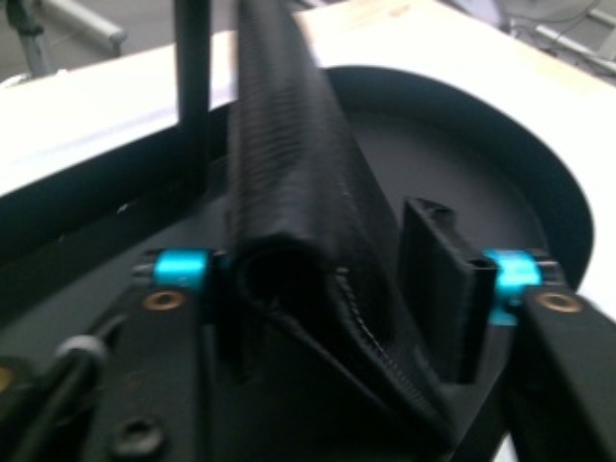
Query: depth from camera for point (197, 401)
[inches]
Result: 2.1 in.
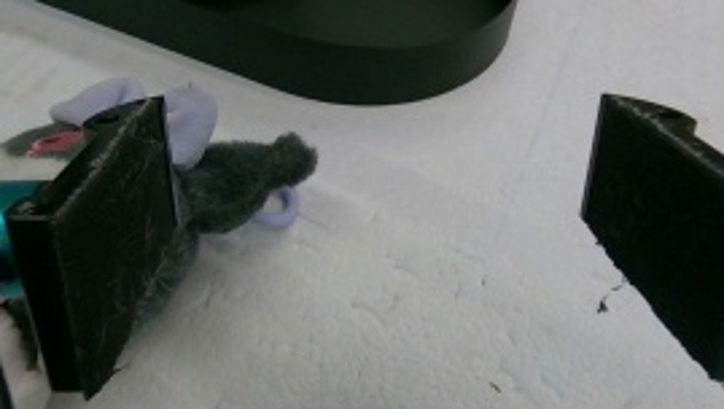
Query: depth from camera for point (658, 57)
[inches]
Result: 10.7 in.
